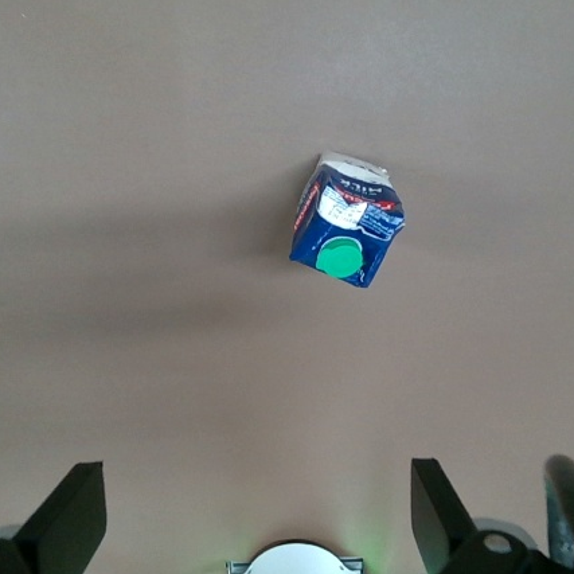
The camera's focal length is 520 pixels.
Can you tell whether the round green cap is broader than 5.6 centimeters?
no
